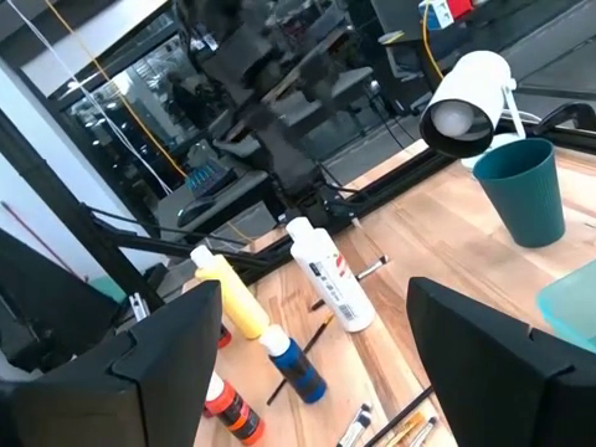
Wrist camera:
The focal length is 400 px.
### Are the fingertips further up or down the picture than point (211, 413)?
Up

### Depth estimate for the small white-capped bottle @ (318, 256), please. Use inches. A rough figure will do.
18in

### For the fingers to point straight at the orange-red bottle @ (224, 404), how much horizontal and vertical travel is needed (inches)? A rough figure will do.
3in left and 11in down

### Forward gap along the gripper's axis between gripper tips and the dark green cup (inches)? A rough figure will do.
12in

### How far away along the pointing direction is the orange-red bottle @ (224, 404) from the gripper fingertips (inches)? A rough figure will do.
9in

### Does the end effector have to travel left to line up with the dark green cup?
No

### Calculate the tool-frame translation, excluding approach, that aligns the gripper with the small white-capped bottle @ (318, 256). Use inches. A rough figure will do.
1in right and 6in down

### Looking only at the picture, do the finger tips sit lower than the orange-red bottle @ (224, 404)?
No

